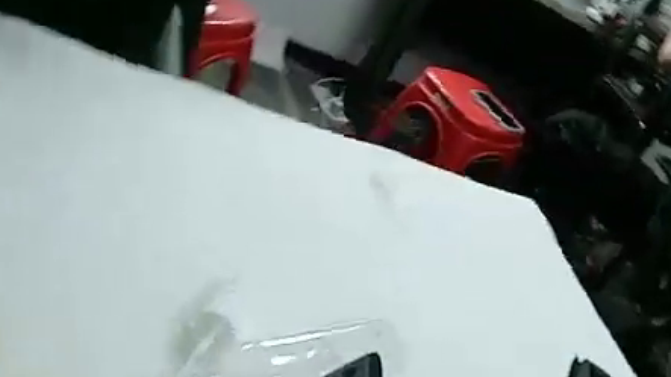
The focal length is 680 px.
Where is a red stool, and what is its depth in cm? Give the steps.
Location: (449, 123)
Opposite edges: (397, 99), (521, 147)
Size in the image = sqrt((521 - 397)^2 + (147 - 99)^2) = 133 px
Actual size: about 34.7 cm
Distance = focal length * actual size / size in the image = 680 * 34.7 / 133 = 177.4 cm
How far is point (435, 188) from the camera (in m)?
0.574
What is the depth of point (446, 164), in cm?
172.8
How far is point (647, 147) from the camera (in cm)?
174.5
